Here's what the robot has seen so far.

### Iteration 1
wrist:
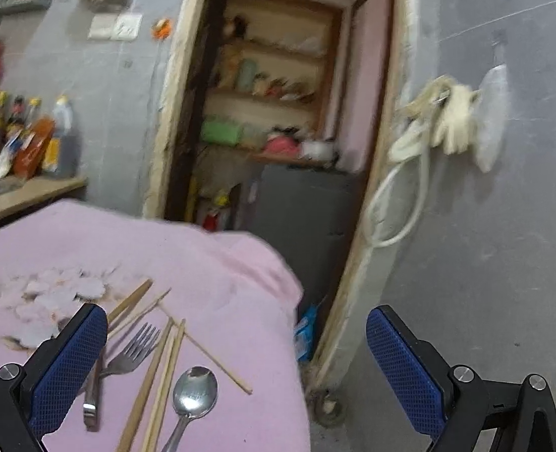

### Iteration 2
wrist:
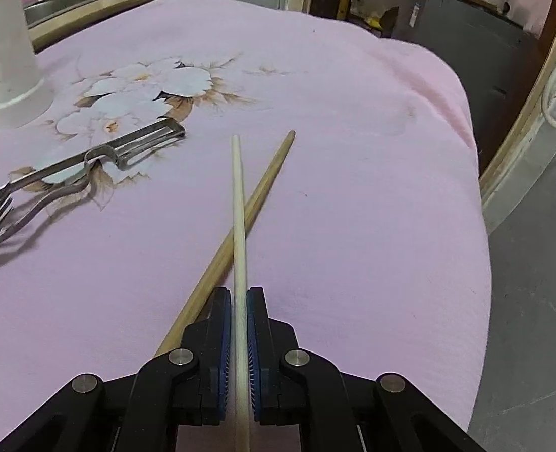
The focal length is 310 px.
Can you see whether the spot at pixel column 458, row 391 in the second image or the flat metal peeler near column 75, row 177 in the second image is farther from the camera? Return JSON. {"value": "flat metal peeler near column 75, row 177 in the second image"}
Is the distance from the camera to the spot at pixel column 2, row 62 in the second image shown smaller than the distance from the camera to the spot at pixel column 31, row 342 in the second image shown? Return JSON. {"value": false}
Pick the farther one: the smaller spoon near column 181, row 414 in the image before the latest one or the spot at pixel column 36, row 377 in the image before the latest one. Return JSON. {"value": "smaller spoon near column 181, row 414 in the image before the latest one"}
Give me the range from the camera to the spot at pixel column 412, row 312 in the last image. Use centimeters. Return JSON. {"value_cm": 13.0}
